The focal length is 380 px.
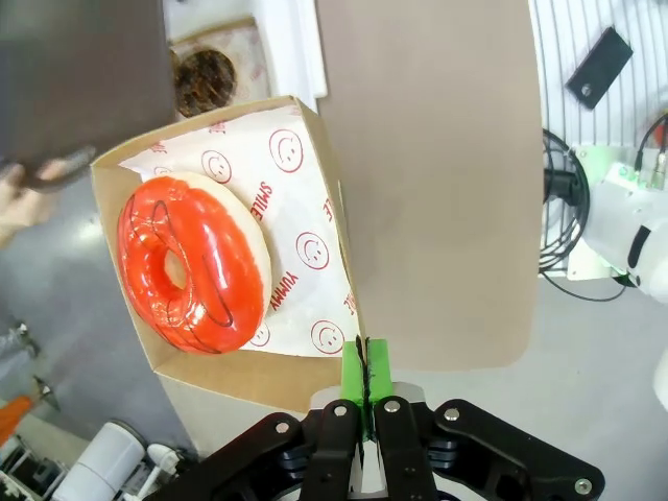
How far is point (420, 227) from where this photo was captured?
1.525 ft

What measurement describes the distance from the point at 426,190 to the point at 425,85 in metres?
0.13

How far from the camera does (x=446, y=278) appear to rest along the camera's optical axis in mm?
488

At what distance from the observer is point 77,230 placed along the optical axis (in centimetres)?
170.5

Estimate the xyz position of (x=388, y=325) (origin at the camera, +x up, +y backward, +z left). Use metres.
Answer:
(-0.094, -0.522, -0.087)

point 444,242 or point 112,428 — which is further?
point 112,428

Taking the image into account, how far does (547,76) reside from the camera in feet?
1.61

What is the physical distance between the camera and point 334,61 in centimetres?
39.5

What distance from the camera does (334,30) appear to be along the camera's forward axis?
381 millimetres

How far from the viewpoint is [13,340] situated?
2.55 m

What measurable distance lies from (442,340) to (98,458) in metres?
2.88

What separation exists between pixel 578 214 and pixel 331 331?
20.58 inches

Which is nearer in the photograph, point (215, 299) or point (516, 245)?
point (215, 299)

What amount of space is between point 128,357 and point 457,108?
2.25 metres

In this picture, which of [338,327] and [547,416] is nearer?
[338,327]

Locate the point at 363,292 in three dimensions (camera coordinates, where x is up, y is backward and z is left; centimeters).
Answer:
(-4.6, -50.5, -4.9)

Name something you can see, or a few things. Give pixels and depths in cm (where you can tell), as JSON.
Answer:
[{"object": "open cardboard box", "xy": [235, 381]}, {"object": "red-glazed donut", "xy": [193, 262], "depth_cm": 16.0}]

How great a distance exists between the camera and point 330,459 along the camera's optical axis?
0.09 m
